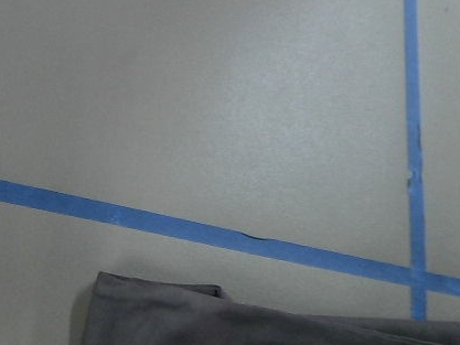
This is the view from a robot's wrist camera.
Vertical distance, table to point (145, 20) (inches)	0.0
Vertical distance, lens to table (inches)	9.5
